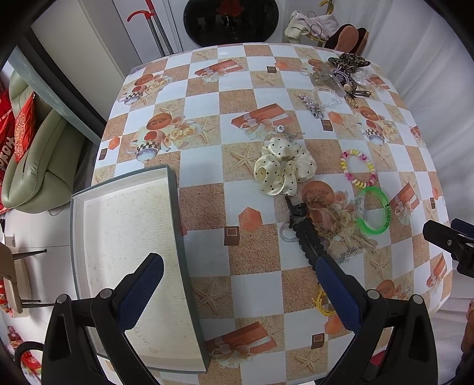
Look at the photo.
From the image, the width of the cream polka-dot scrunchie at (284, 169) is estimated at 7.3 centimetres.
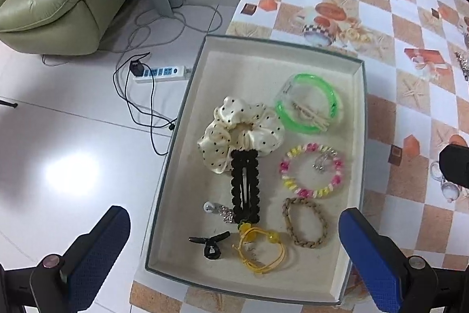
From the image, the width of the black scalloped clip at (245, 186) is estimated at 2.7 centimetres.
